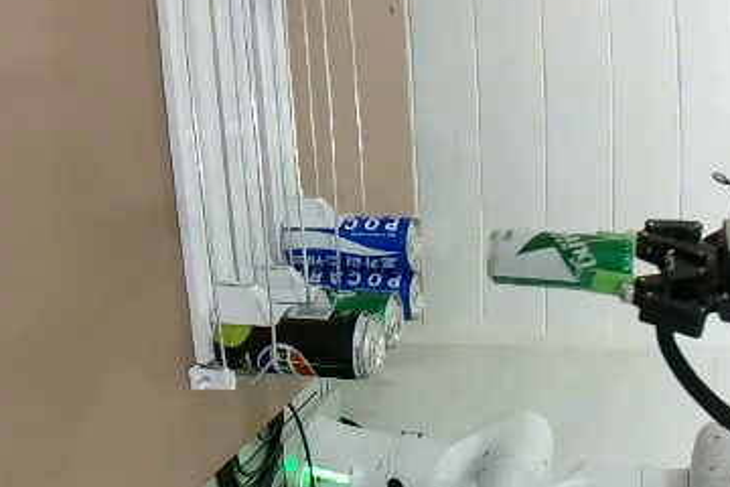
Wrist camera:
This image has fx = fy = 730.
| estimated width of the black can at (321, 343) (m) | 0.051 |
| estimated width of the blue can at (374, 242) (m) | 0.053 |
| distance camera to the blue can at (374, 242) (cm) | 70.2 |
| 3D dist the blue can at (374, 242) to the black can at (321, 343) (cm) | 17.4 |
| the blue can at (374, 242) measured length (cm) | 13.7 |
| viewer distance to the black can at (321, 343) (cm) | 56.4 |
